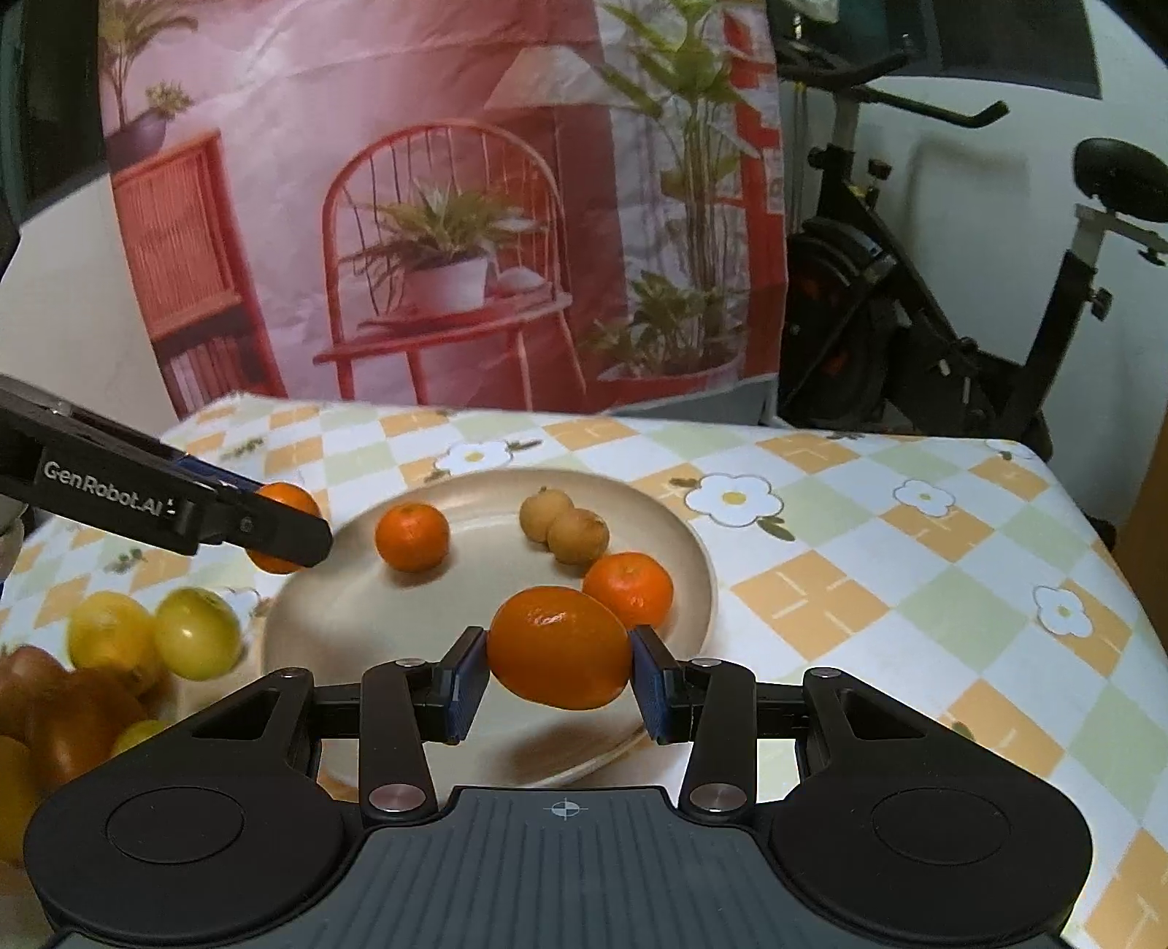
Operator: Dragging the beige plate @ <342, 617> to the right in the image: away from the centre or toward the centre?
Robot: Toward the centre
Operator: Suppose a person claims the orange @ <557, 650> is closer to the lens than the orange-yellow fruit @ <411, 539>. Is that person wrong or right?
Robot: Right
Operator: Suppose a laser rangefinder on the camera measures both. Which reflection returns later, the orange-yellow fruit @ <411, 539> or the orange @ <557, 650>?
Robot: The orange-yellow fruit
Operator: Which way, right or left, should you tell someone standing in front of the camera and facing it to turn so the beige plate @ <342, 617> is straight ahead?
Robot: Right
